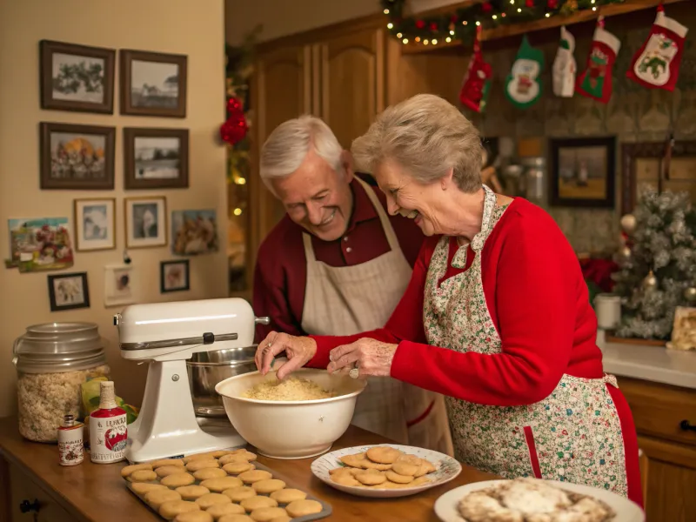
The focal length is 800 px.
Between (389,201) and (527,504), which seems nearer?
(527,504)

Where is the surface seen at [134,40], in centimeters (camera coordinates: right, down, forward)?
(-64, -66, 240)

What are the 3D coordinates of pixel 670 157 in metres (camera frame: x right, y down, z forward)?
(1.24, -0.40, 3.08)

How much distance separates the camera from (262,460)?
1.69 metres

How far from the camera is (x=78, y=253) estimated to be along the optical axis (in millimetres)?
2324

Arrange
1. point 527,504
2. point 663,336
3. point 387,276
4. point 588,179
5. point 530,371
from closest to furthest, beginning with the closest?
point 527,504
point 530,371
point 387,276
point 663,336
point 588,179

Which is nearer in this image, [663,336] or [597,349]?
[597,349]

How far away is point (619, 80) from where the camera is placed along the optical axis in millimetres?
3270

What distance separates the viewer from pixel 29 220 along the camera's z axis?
2.21m

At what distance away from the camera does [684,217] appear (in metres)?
2.75

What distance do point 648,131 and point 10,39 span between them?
2352 mm

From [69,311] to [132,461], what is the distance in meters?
0.76

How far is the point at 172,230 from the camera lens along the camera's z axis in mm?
2547

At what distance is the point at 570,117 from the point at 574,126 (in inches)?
1.9

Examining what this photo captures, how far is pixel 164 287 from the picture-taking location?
2.53 meters

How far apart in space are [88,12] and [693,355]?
2.17m

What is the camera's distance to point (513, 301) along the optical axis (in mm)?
1525

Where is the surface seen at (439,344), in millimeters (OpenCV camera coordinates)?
(202, 184, 1753)

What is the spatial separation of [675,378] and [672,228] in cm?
58

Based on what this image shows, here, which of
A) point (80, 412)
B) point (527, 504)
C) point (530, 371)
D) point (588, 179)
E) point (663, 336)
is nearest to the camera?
point (527, 504)

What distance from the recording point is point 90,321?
2354mm

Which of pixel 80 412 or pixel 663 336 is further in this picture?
pixel 663 336

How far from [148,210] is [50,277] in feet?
1.23
